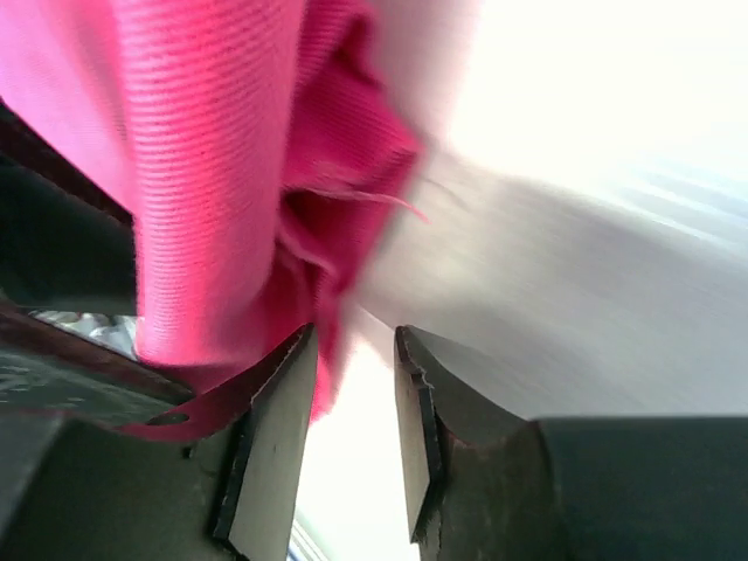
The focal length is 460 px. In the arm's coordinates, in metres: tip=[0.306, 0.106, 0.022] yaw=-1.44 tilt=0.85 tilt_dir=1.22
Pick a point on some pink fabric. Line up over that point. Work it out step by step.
Pink fabric: pixel (235, 122)
Going straight down, the gripper lands at: (378, 325)
Offset right in the image ~ 0.014 m, ignoring height (the point only appears left of the landing spot because of the viewpoint)
Offset up in the image ~ 0.074 m
Image right, in the arm's axes = (cos(yaw), sin(yaw)) = (cos(-1.44), sin(-1.44)) = (0.130, -0.991)
Image up, in the arm's axes = (-sin(yaw), cos(yaw)) = (0.991, 0.130)
Move = offset right * image right + offset up * image up = 0.014 * (0.130, -0.991) + 0.074 * (0.991, 0.130) = (0.075, -0.004) m
Target = tip + move = (0.306, 0.106) + (0.075, -0.004) = (0.381, 0.102) m
Length of the move = sqrt(0.075**2 + (-0.004)**2) = 0.075 m
Lined up before moving (within 0.02 m)? 0.075 >= 0.02, so no
